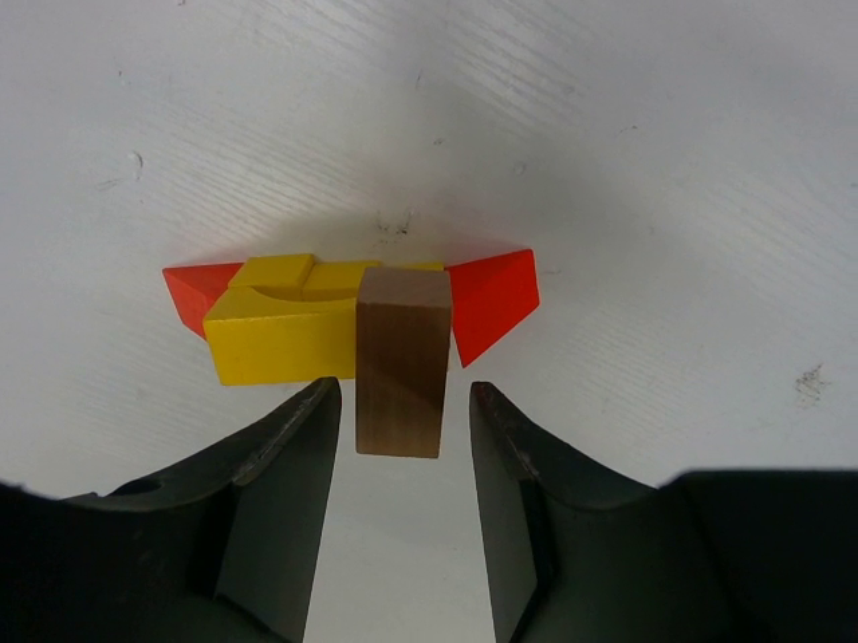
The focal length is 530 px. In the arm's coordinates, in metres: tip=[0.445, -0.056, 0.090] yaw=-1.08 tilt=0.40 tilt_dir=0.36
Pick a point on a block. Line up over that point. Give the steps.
Block: pixel (404, 304)
Spot straight below the gripper: (404, 389)
Offset right in the image ≈ 0.000 m
Offset up in the image ≈ 0.030 m
Image right, in the arm's axes = (cos(yaw), sin(yaw)) = (cos(-1.08), sin(-1.08)) = (0.471, -0.882)
Image up, in the arm's axes = (-sin(yaw), cos(yaw)) = (0.882, 0.471)
Move = offset right × image right + offset up × image up = 0.000 × (0.471, -0.882) + 0.030 × (0.882, 0.471) = (0.026, 0.014) m
Goal = tip + move = (0.445, -0.056) + (0.026, 0.014) = (0.471, -0.042) m
Distance to move = √(0.026² + 0.014²) = 0.030 m
Lined up before moving (within 0.02 m)? 0.030 ≥ 0.02, so no
